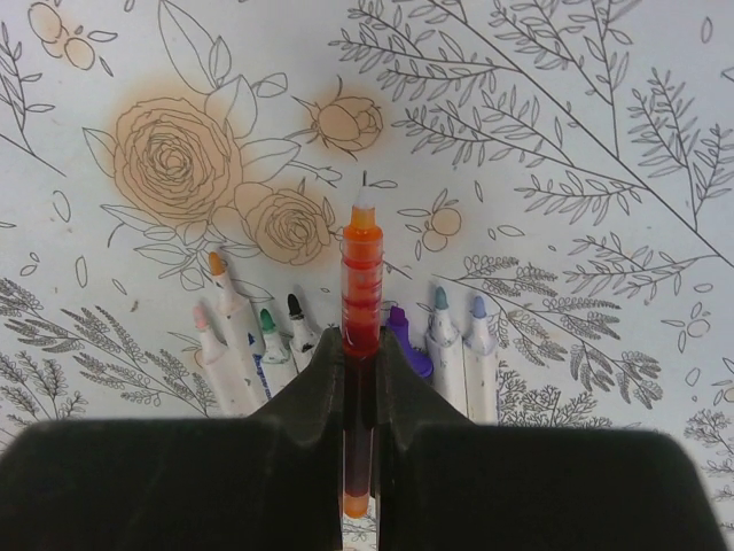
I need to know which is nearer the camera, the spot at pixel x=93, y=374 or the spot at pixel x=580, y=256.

The spot at pixel x=580, y=256.

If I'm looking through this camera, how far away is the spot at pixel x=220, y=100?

132 millimeters.

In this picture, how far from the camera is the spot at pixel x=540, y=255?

154 millimeters.

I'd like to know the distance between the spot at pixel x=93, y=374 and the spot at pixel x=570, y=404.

197 millimeters.

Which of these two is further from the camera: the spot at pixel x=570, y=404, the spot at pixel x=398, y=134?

The spot at pixel x=570, y=404.

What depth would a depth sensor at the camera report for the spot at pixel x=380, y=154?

139 millimeters.

